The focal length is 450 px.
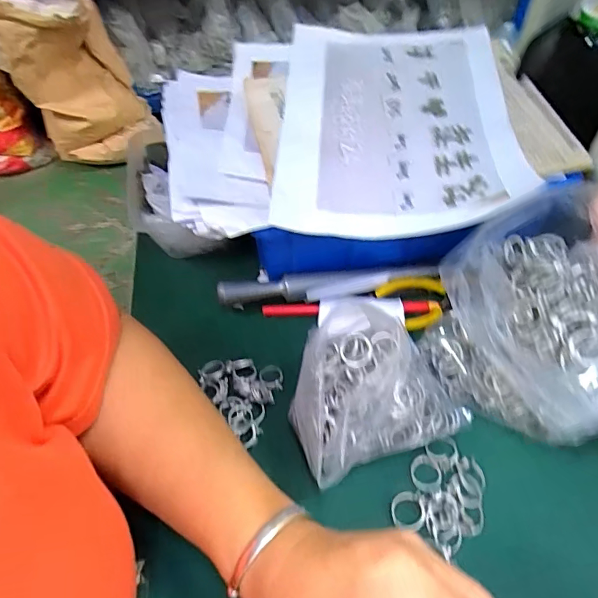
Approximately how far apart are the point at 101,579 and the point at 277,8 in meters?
2.170

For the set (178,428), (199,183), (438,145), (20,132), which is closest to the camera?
(178,428)

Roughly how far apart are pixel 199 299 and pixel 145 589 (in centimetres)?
27.6

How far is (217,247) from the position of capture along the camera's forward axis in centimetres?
45.4

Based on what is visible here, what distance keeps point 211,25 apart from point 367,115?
71.41 inches

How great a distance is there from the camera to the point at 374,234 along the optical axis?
13.64 inches

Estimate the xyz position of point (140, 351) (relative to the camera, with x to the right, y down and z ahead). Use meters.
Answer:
(-0.103, 0.034, 0.296)

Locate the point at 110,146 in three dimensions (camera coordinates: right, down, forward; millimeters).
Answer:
(-733, -594, 1769)

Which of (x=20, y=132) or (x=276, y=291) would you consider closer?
(x=276, y=291)

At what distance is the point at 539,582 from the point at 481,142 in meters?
0.338

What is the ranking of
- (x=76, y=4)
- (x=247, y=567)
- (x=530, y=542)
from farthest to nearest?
(x=76, y=4) → (x=530, y=542) → (x=247, y=567)

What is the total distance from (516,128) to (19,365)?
0.419 meters

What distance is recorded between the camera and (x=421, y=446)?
0.323 meters

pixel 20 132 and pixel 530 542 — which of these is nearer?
pixel 530 542

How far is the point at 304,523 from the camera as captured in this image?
8.95 inches

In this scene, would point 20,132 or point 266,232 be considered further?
point 20,132

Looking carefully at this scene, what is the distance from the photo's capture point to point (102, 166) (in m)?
1.810

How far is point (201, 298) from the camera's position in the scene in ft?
1.623

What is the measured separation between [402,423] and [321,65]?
1.191ft

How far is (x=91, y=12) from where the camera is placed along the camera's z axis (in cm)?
165.7

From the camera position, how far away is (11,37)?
1595 millimetres

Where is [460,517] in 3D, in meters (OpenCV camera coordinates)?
(0.107, 0.145, 0.302)

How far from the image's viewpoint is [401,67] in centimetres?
46.6
